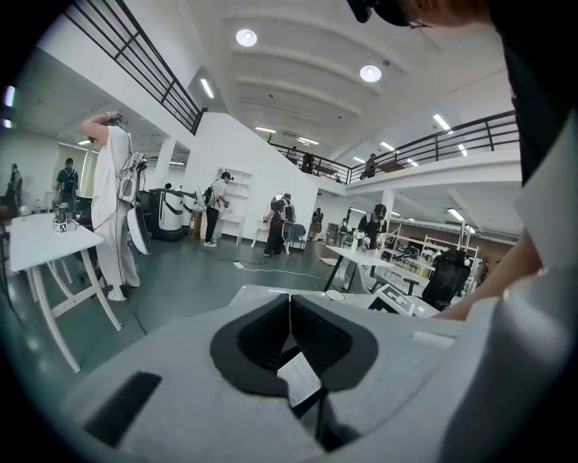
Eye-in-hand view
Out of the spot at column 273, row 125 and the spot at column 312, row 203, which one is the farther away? The spot at column 273, row 125.
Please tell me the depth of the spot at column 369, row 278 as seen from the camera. Roughly 4.1 feet.
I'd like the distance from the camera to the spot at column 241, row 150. Roughly 11.2 feet.
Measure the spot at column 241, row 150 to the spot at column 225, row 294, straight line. Roughly 11.9 feet.
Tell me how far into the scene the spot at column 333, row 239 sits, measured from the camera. Roughly 22.1 feet.
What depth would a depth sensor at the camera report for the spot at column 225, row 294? Roughly 5.1 feet.
